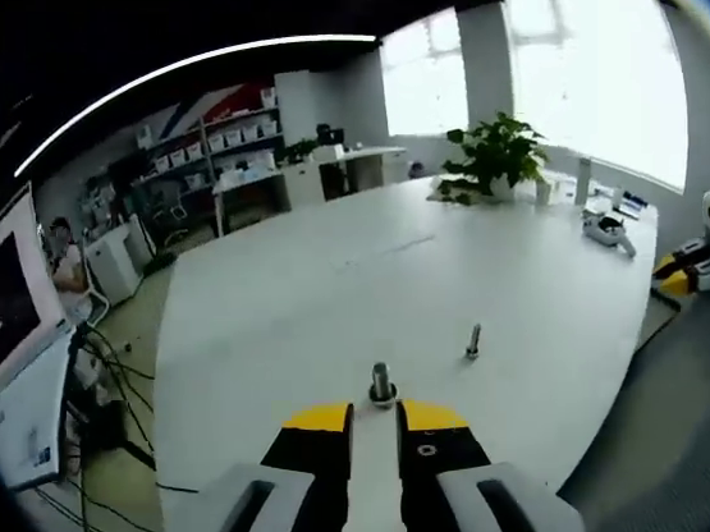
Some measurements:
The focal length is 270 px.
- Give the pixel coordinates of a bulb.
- I can't tell, because I don't see any bulb.
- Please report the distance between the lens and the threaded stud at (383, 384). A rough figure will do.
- The depth is 11 inches.
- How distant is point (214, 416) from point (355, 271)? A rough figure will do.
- 17 inches
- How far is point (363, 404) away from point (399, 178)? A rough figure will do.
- Roughly 135 inches in a straight line.
